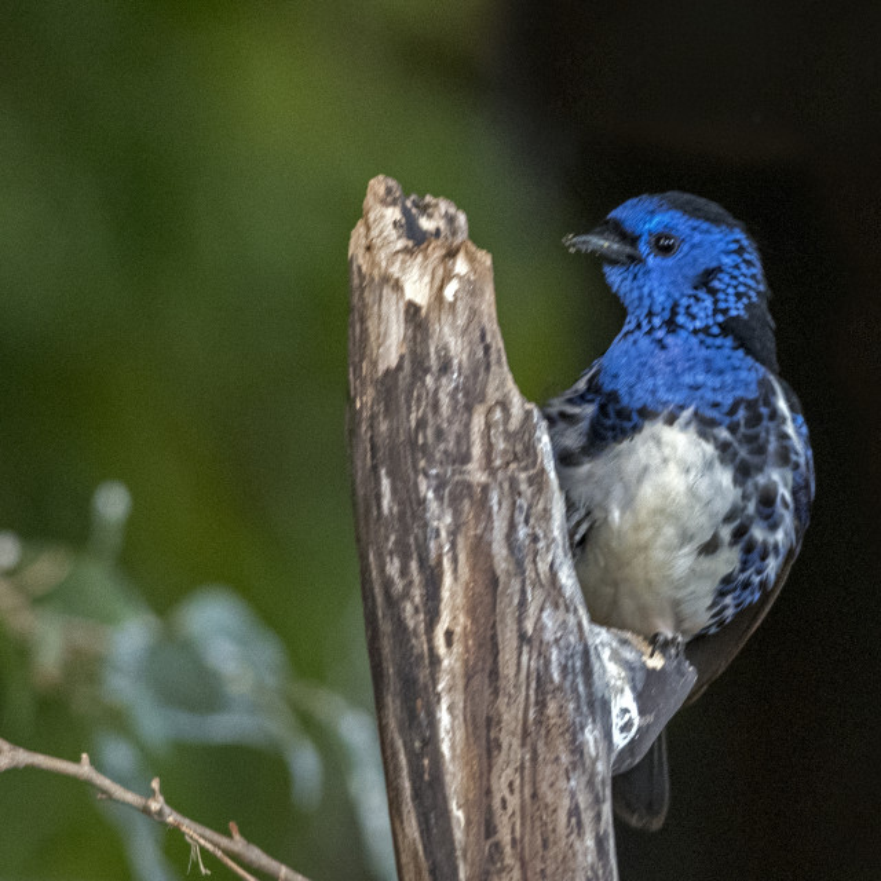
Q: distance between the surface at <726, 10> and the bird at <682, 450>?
6.5 inches
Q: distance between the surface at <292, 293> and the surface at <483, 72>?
3.2 inches
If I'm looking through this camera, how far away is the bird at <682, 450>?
13.3 inches
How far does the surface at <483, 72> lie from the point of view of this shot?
18.9 inches
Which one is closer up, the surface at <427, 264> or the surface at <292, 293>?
The surface at <427, 264>
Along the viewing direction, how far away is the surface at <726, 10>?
17.9 inches
